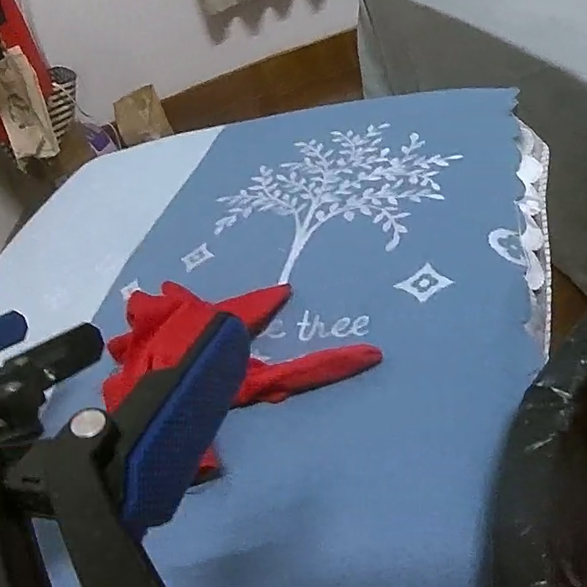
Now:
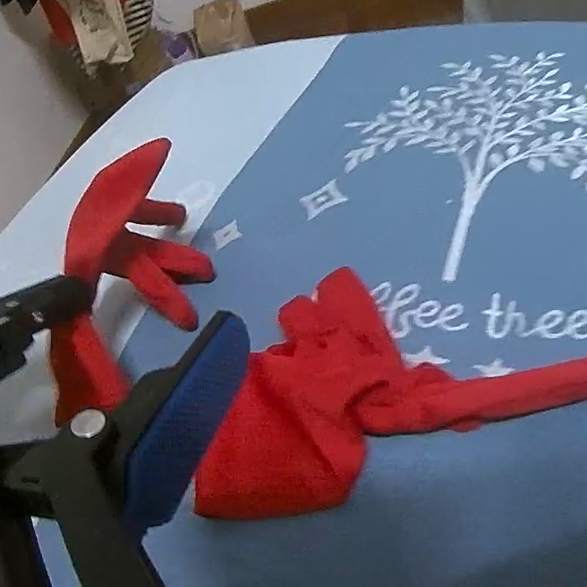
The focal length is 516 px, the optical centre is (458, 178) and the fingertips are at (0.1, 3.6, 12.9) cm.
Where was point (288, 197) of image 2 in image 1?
[173, 258]
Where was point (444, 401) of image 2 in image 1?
[258, 378]
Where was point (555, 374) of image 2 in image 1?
[331, 355]
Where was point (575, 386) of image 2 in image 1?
[343, 363]
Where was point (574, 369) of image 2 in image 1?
[345, 351]
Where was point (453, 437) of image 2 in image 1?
[267, 407]
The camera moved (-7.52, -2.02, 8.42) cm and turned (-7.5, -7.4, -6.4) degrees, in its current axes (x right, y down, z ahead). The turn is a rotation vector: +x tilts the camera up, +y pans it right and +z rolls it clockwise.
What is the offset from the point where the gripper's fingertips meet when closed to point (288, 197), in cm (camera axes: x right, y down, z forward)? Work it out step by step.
Same point in image 1: (173, 258)
Lens distortion: too large to triangulate
Estimated depth ≈ 30.9 cm
Right of the camera ≈ -10.6 cm
Down from the camera ≈ 1.2 cm
Offset = (right, down, depth) - fingertips = (-10.6, 1.2, 30.9) - (0.1, 3.6, 12.9) = (-10.7, -2.4, 18.0) cm
Between the fingers? no
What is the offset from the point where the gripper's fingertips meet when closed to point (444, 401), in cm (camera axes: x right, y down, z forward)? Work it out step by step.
Same point in image 1: (258, 378)
Lens distortion: too large to triangulate
Estimated depth ≈ 17.1 cm
Right of the camera ≈ -0.5 cm
Down from the camera ≈ 7.9 cm
Offset = (right, down, depth) - fingertips = (-0.5, 7.9, 17.1) - (0.1, 3.6, 12.9) = (-0.6, 4.3, 4.2) cm
Between the fingers? no
